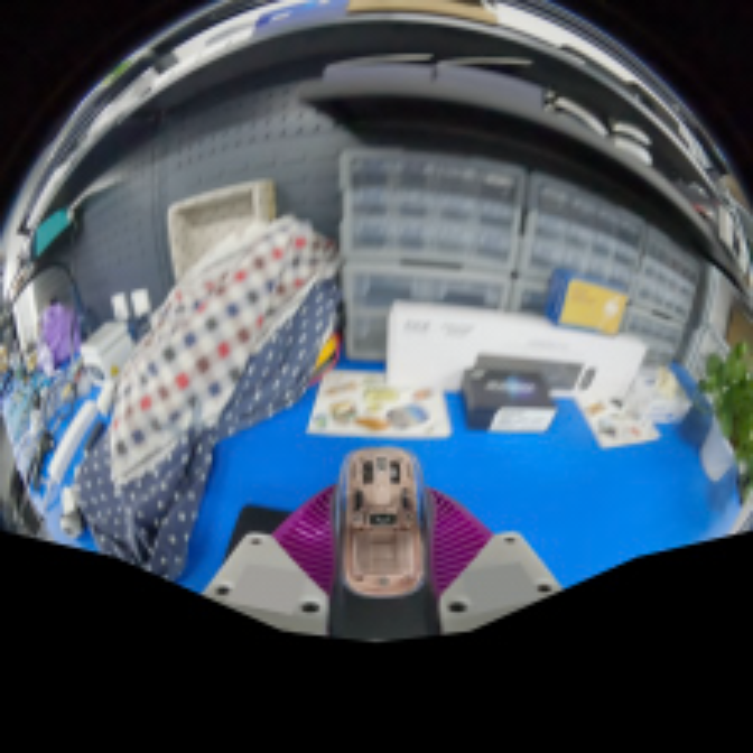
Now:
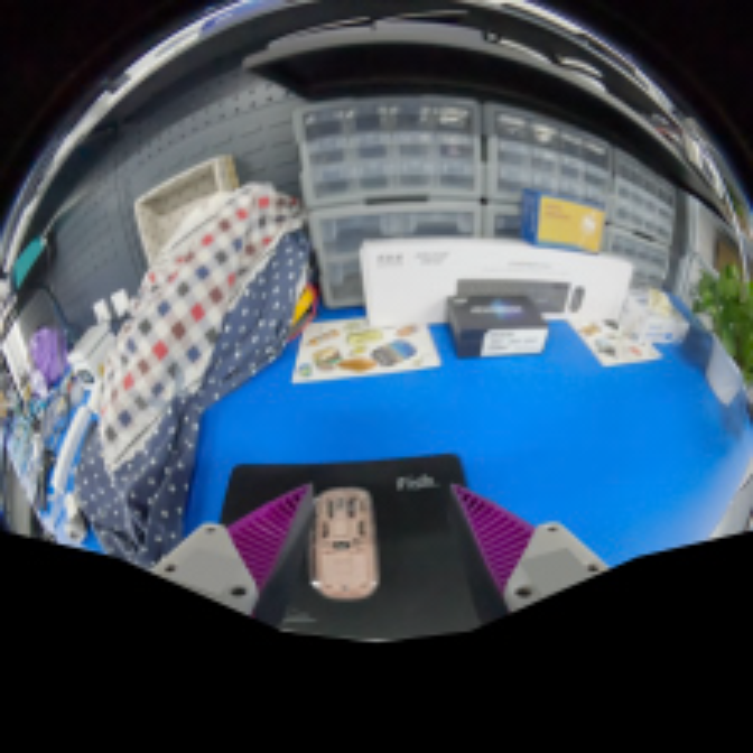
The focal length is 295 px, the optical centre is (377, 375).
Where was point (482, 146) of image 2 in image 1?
[521, 219]
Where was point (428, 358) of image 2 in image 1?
[440, 426]
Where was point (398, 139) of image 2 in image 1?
[441, 201]
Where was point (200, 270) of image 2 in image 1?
[230, 307]
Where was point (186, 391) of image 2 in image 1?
[203, 424]
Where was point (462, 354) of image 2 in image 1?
[472, 425]
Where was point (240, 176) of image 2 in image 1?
[279, 205]
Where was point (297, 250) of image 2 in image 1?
[327, 298]
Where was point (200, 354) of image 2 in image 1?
[220, 390]
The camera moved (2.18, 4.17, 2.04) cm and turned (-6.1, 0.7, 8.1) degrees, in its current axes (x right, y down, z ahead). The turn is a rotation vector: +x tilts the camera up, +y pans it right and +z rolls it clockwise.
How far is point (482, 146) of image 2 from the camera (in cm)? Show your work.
Match in image 1: (521, 219)
Lens distortion: too large to triangulate
Depth ≈ 33.4 cm
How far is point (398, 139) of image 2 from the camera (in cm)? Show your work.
Match in image 1: (441, 201)
Lens distortion: too large to triangulate
Depth ≈ 33.7 cm
